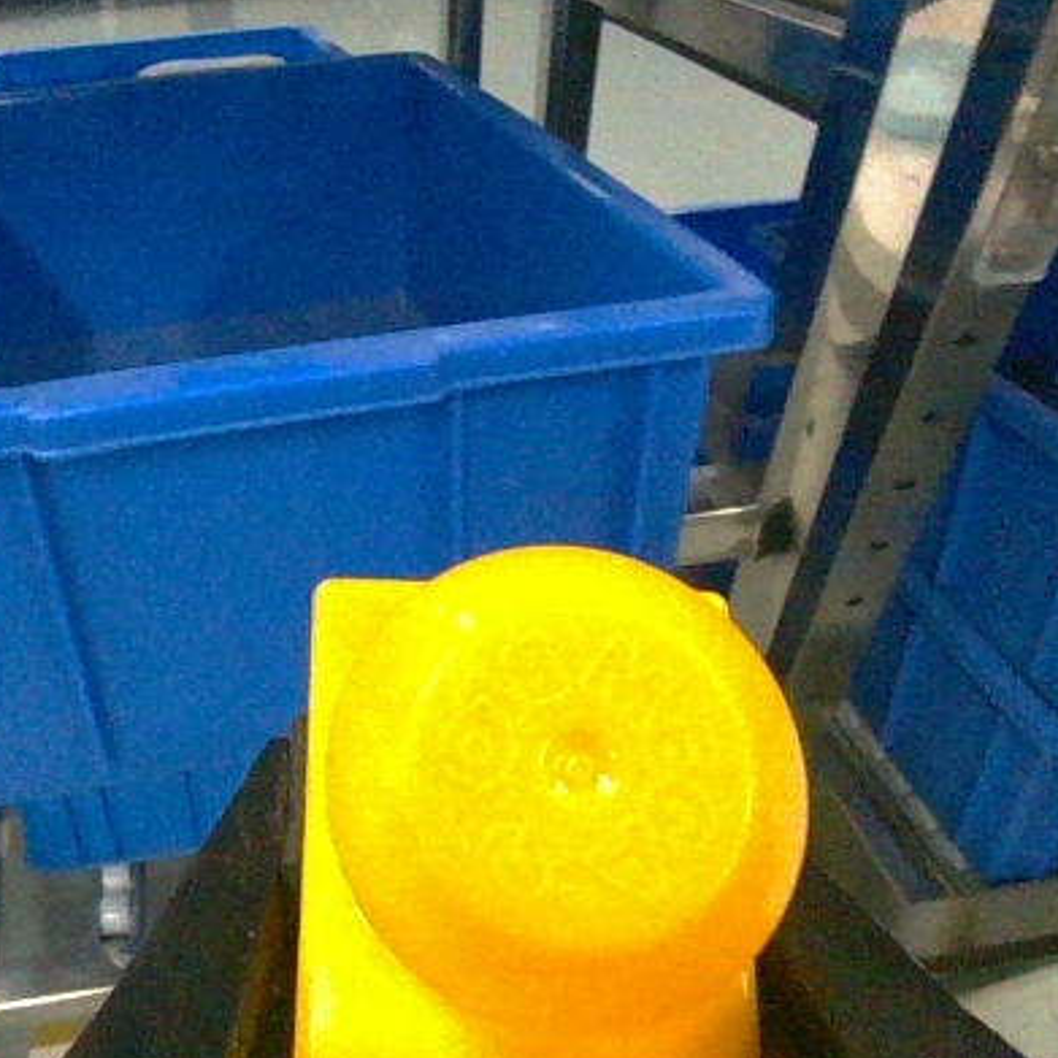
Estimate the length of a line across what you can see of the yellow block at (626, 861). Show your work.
Physical span ≈ 3.1 cm
Edges: (305, 847), (800, 870)
Span in pixels = √((800 - 305)² + (870 - 847)²) = 496 px
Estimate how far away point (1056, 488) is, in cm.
63.4
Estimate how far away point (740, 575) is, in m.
0.620
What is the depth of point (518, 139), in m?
0.540
